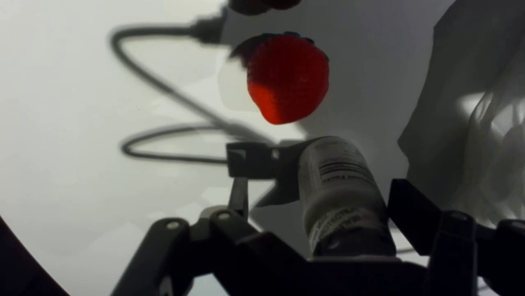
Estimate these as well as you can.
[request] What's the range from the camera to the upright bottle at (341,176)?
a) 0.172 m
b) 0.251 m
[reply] a) 0.172 m
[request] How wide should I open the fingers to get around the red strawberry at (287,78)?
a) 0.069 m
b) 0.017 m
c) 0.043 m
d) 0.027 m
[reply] c) 0.043 m
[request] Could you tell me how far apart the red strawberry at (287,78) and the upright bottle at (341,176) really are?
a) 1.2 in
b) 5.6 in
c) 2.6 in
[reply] c) 2.6 in
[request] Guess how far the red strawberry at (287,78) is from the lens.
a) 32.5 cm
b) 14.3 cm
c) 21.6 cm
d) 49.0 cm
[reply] b) 14.3 cm
